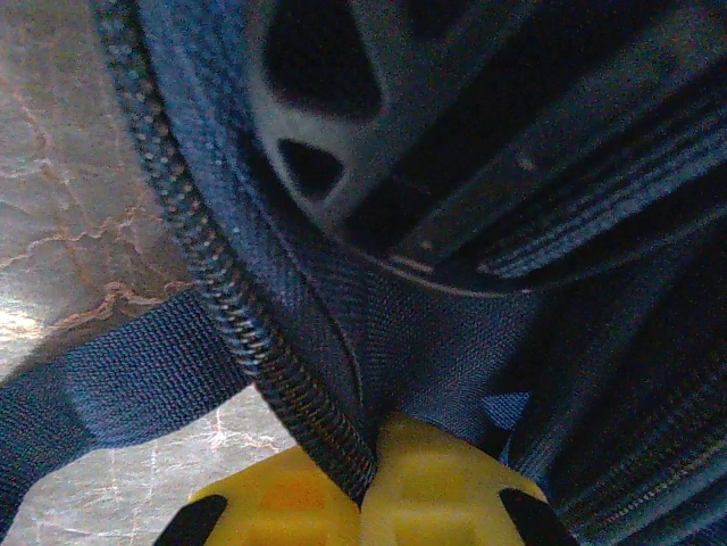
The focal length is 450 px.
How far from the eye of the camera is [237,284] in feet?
0.197

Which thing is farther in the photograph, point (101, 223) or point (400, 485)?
point (101, 223)

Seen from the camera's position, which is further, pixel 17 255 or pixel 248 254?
pixel 17 255

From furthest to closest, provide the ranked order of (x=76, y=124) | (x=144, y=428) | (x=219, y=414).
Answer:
(x=219, y=414) > (x=144, y=428) > (x=76, y=124)

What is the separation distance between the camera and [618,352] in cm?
9.3

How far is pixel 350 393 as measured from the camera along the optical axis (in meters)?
0.077

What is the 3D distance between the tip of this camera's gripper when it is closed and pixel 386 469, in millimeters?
24

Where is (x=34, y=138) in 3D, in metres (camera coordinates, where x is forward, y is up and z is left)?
(0.082, 0.025, 0.060)

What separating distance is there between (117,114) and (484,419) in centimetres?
11.1

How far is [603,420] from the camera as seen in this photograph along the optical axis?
96 mm

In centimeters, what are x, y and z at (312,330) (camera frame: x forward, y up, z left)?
(7.0, -0.9, 0.7)

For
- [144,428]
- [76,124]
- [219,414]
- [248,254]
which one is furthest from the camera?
[219,414]

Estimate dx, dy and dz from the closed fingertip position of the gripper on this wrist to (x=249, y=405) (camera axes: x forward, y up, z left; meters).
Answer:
(0.035, -0.003, 0.033)

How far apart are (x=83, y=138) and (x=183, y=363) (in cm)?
5.1

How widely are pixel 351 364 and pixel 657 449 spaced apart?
0.063 metres

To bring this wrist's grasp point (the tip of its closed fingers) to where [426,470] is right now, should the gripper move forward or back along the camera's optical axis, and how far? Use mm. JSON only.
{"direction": "back", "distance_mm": 23}

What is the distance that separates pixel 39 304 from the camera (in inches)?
3.69

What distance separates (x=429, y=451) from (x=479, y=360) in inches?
1.64

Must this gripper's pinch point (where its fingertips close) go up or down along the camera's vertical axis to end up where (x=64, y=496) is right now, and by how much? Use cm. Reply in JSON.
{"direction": "down", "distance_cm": 2.3}

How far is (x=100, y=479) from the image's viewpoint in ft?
0.383

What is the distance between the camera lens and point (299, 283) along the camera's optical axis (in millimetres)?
67

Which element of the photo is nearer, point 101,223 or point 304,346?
point 304,346

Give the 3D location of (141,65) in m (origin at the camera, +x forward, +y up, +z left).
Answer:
(0.050, 0.023, 0.024)

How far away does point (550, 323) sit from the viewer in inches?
4.24

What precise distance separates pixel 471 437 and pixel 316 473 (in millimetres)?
61

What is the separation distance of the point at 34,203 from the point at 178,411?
0.177 ft

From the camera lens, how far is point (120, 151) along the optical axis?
0.089 metres
